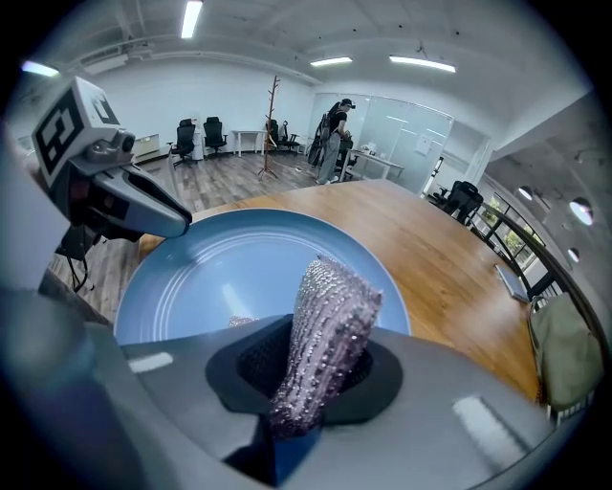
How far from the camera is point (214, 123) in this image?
271.3 centimetres

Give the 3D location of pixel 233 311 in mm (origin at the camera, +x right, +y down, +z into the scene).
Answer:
(-66, 59, 117)

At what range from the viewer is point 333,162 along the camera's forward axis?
2.418 metres

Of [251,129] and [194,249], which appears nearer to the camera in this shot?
[194,249]

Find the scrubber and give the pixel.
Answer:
[326,321]

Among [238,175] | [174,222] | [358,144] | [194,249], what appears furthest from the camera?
[358,144]

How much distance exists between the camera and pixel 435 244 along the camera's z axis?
28.6 cm

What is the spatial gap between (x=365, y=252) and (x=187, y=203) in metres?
2.218

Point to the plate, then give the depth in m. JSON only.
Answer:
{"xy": [229, 263], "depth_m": 0.152}

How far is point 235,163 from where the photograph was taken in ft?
9.863

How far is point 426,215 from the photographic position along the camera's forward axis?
0.422m

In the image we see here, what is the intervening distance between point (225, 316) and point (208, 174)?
3.180m

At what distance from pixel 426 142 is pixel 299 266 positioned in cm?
416.0

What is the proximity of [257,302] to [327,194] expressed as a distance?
0.310 meters

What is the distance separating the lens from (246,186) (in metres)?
2.122

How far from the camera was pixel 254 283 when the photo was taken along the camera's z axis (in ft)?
0.467

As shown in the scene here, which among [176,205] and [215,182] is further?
[215,182]

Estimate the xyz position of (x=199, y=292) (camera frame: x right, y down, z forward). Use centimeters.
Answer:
(-10.5, 4.5, 12.0)

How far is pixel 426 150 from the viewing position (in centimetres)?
236.1
